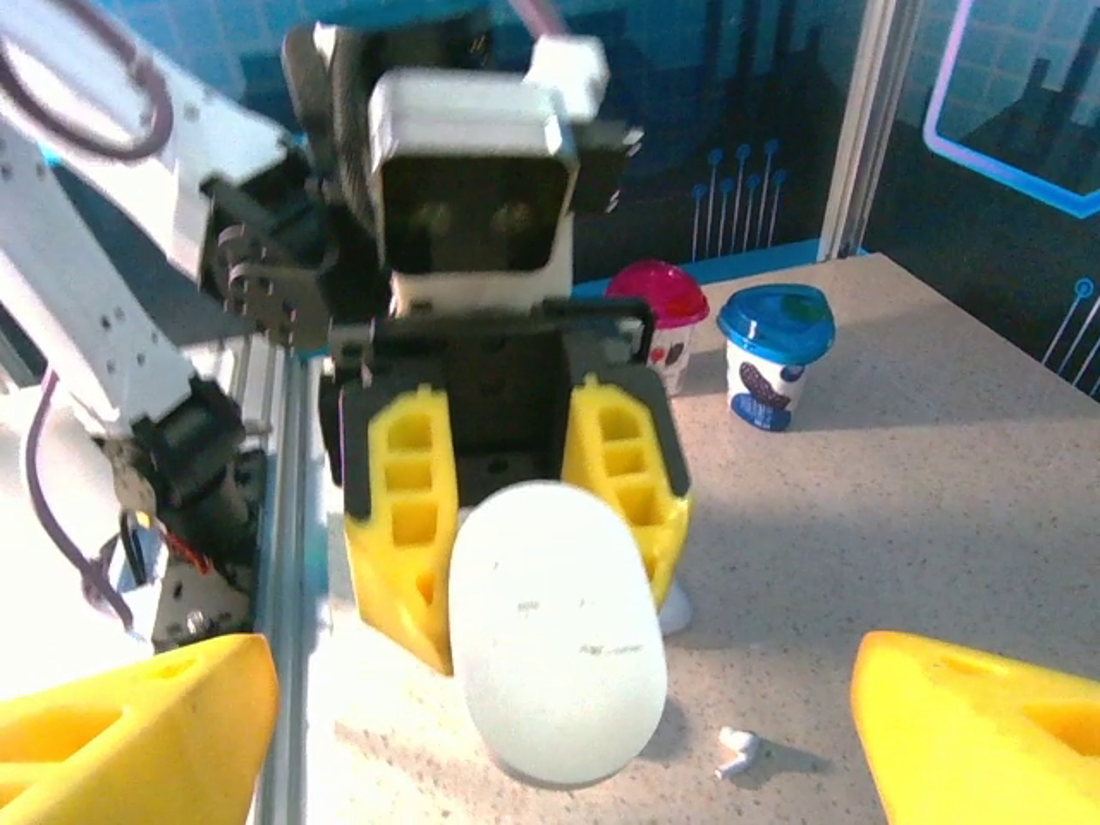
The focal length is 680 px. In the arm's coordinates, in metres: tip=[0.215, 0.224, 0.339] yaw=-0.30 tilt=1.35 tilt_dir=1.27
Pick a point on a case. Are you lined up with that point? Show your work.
Case: pixel (554, 628)
Going straight down, the gripper lands at: (570, 785)
Gap right in the image ≈ -0.002 m
Gap up in the image ≈ 0.023 m
Image right, in the arm's axes = (cos(yaw), sin(yaw)) = (cos(-0.30), sin(-0.30)) = (0.955, -0.296)
Image up, in the arm's axes = (-sin(yaw), cos(yaw)) = (0.296, 0.955)
Move = gap right × image right + gap up × image up = -0.002 × (0.955, -0.296) + 0.023 × (0.296, 0.955) = (0.005, 0.023) m
Goal = tip + move = (0.215, 0.224) + (0.005, 0.023) = (0.220, 0.247) m
Distance to move = √(0.005² + 0.023²) = 0.024 m
Lined up (within 0.02 m)? 0.024 ≥ 0.02, so no
